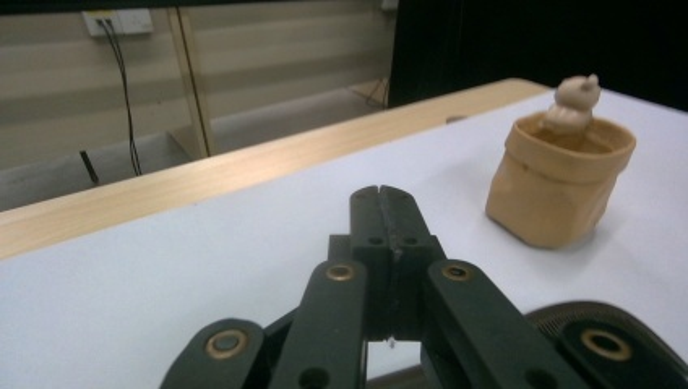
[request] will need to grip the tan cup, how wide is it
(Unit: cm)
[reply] About 7.1 centimetres
